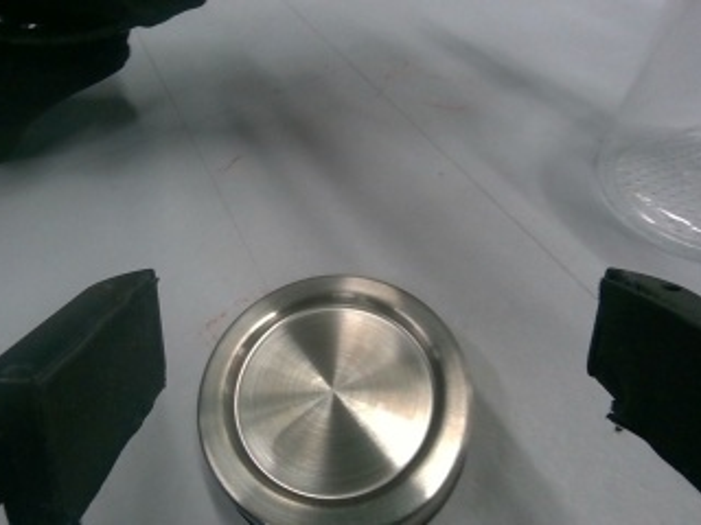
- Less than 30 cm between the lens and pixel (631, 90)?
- Yes.
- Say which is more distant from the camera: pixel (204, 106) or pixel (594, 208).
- Pixel (204, 106).
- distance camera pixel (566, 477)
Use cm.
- 12.5 cm.
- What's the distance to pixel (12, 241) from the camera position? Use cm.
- 19.0 cm.
